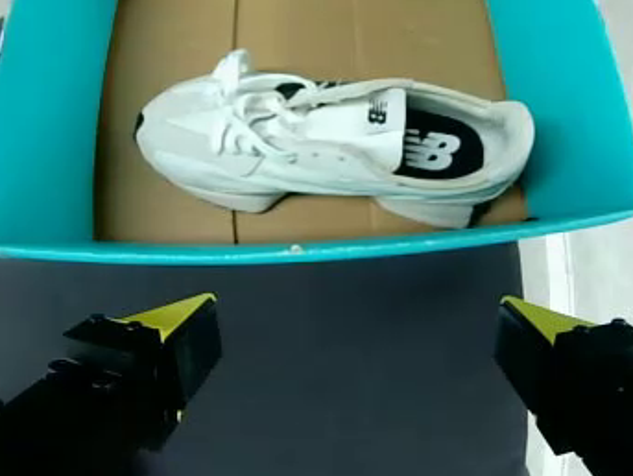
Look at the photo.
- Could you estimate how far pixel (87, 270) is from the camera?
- Maybe 329mm.
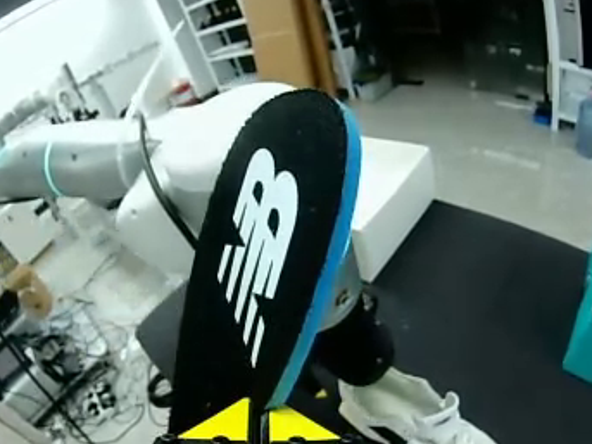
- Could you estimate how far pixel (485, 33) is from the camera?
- Maybe 3252mm.
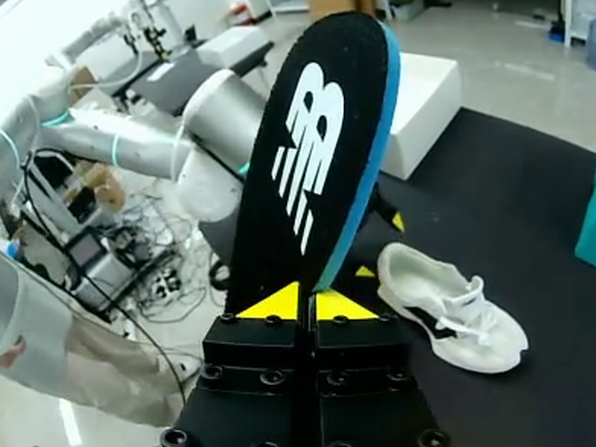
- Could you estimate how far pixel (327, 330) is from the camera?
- Maybe 89mm.
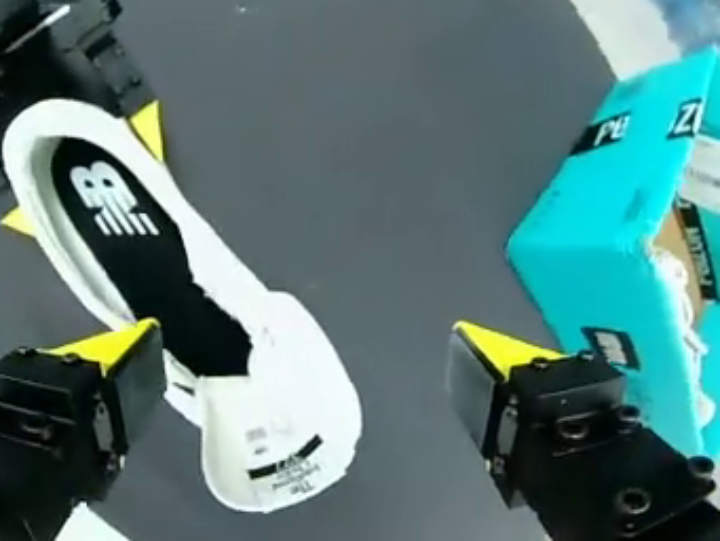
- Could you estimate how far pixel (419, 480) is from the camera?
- Maybe 385mm.
